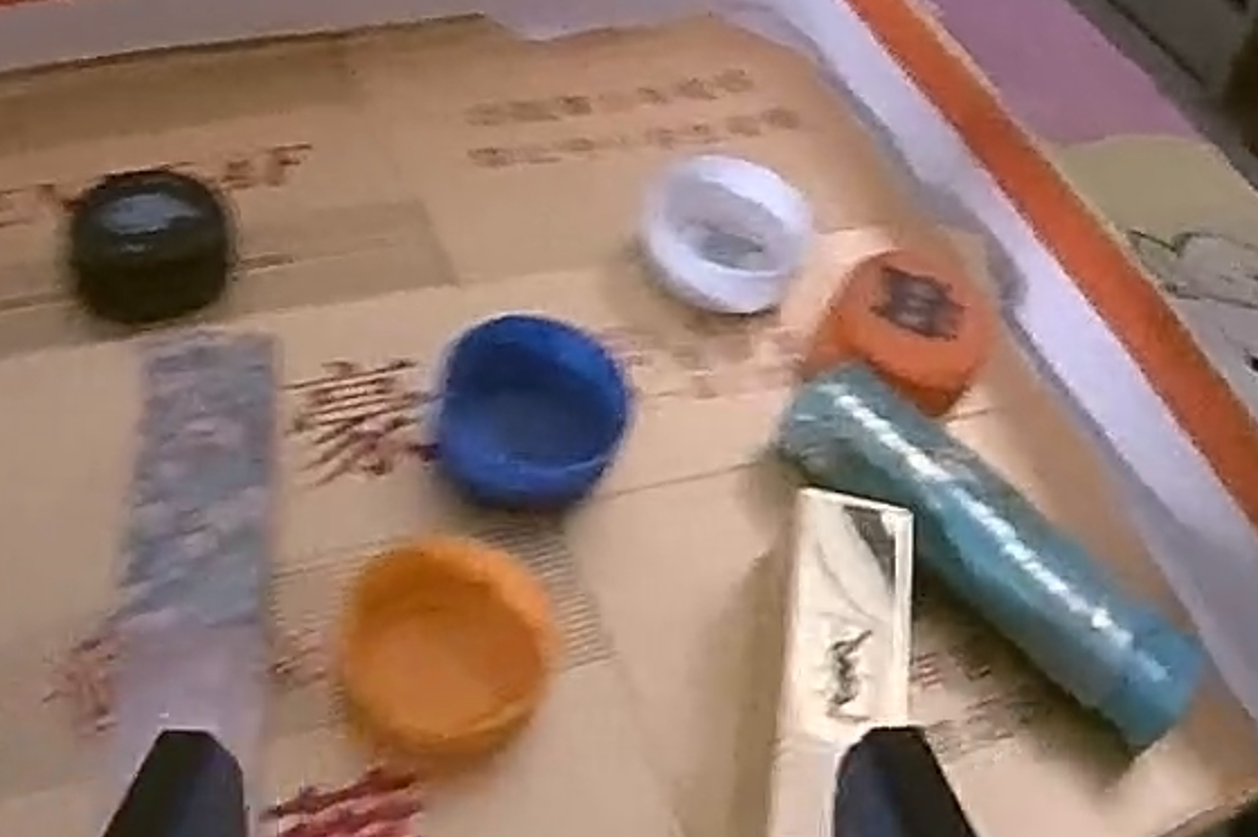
[request] In a mirrored, selfie-style preview of this shot, which way from the teal cylindrical tube is the black round cap at pixel <147, 250>: right or left?
[reply] right
[request] If the open orange cap at pixel <444, 644> is towed to the right on screen, is it being pulled toward the black round cap at pixel <147, 250>?
[reply] no
[request] If you sort the teal cylindrical tube and the blue cap at pixel <534, 408> by x ascending, which is at index 0, the blue cap at pixel <534, 408> or the teal cylindrical tube?
[reply] the blue cap
[request] Which piece, right or left, would the open orange cap at pixel <444, 644> land in if the picture were sliced top to bottom at a point between the open orange cap at pixel <444, 644> and the white cap at pixel <725, 232>?
[reply] left
